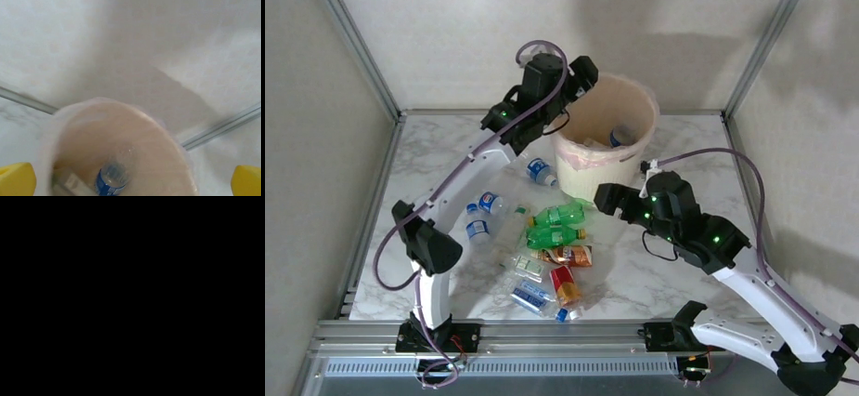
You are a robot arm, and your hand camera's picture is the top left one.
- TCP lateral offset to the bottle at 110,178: 4.8 cm left.
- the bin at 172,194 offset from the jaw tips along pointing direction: 17.6 cm.
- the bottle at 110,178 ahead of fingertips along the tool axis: 22.4 cm.
